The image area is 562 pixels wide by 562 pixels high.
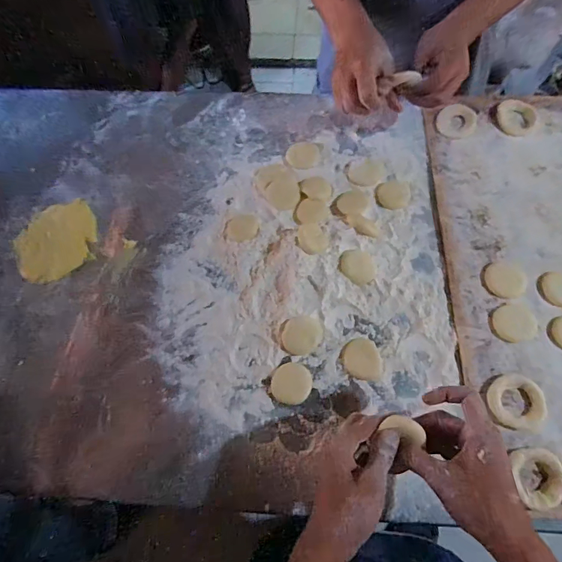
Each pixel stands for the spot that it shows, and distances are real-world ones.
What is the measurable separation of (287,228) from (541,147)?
42.9cm

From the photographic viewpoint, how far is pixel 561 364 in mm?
480

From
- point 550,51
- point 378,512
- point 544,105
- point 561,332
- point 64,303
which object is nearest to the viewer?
point 378,512

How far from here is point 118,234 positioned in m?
0.591

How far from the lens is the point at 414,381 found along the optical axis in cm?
49.0

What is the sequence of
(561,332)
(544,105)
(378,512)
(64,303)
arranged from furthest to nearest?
1. (544,105)
2. (64,303)
3. (561,332)
4. (378,512)

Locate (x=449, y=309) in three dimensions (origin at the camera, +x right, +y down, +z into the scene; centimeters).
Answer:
(22.5, 3.7, 52.2)

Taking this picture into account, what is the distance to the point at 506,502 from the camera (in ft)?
1.064

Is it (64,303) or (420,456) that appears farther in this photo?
(64,303)

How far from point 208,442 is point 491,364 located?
359 mm

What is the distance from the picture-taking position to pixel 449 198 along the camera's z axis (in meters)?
0.583

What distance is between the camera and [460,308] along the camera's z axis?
0.516 meters

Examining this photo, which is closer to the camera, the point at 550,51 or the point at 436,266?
the point at 436,266

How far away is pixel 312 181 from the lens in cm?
60.1

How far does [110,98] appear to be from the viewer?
69.7cm

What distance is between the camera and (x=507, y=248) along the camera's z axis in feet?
1.787

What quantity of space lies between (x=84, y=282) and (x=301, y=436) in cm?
36.9

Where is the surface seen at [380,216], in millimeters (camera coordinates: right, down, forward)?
(148, -97, 581)

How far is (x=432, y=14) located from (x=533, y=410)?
1.982 ft

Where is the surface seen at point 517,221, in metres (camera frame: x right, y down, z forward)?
(0.342, -0.087, 0.561)

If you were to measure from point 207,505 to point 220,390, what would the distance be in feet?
0.412

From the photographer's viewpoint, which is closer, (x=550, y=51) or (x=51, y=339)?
(x=51, y=339)

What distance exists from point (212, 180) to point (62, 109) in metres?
0.317
